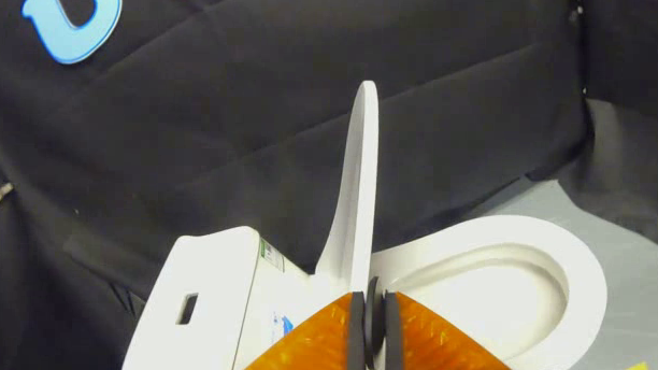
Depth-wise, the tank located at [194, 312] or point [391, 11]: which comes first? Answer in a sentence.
Of point [391, 11] and the tank located at [194, 312], the one nearer the lens is the tank located at [194, 312].
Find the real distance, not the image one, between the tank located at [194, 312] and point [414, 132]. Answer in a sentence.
The segment joining the tank located at [194, 312] and point [414, 132] has a length of 62.5 centimetres.
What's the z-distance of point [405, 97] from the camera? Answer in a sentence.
The depth of point [405, 97] is 73.2 centimetres.
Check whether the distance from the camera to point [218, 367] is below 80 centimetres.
yes
